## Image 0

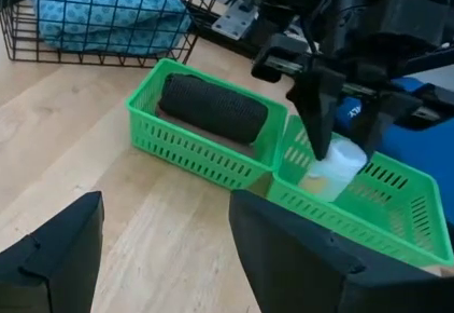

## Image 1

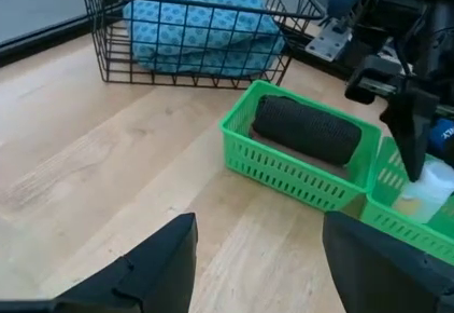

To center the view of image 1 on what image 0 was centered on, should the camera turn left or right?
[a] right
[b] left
[a]
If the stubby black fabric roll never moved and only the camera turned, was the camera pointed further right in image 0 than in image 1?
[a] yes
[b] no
[a]
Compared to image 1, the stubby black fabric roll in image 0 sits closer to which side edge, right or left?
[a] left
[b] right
[a]
